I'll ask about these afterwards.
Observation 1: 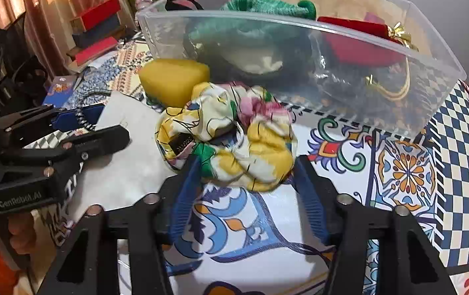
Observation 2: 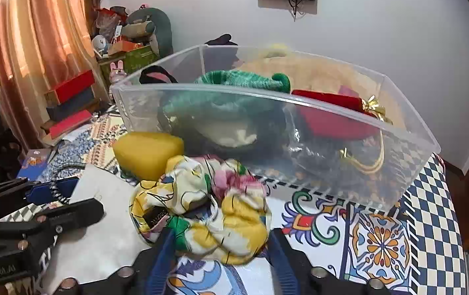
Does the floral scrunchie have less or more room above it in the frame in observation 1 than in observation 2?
Less
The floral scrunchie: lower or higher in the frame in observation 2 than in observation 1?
Lower
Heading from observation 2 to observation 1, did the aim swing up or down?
Down
